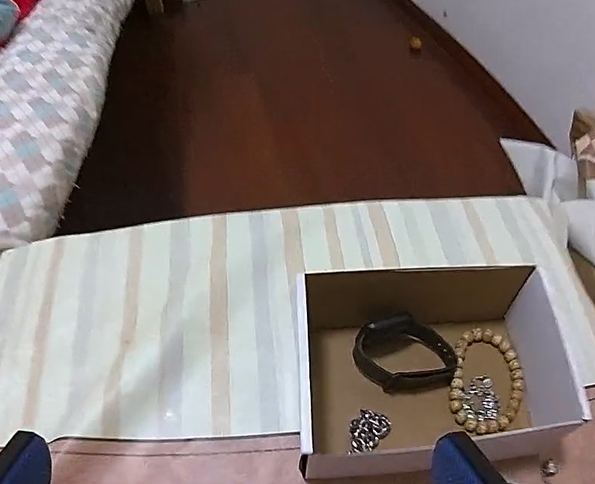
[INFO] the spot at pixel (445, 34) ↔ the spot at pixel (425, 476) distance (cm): 170.0
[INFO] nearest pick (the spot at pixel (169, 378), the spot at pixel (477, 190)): spot at pixel (169, 378)
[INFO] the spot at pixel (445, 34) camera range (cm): 160.0
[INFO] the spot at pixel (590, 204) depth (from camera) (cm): 75.3
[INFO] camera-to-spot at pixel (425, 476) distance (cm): 28.0
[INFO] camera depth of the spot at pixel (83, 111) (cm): 61.6
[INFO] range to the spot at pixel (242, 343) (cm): 34.8
